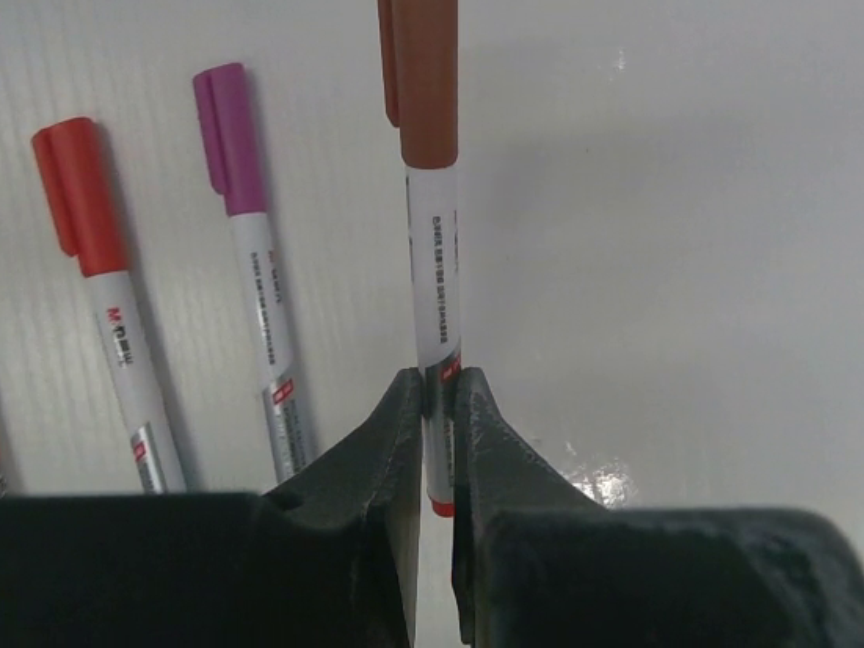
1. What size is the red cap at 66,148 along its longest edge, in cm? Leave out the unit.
3.9
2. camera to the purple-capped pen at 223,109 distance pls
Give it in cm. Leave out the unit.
16.0
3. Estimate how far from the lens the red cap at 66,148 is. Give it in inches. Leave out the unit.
6.0
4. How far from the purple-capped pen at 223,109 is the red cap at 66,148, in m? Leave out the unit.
0.040
